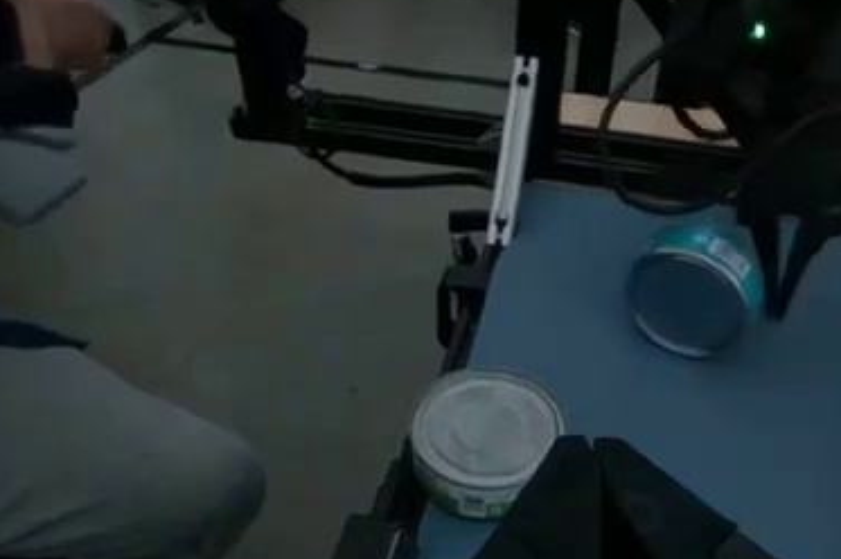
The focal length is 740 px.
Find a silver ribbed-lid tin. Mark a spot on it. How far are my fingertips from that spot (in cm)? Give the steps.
Where the fingertips would meet: pixel (597, 465), depth ≈ 10.9 cm
Silver ribbed-lid tin: pixel (485, 438), depth ≈ 38.9 cm
Ahead = object depth - fingertip depth = 38.9 - 10.9 = 28.0 cm
Right of the fingertips ≈ -3.2 cm
Down from the fingertips ≈ 3.4 cm
Total distance = √(ahead² + right² + down²) = √(28.0² + (-3.2)² + 3.4²) = 28.4 cm
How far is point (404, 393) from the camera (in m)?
1.54
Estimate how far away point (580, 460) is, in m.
0.09
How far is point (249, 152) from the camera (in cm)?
220.1
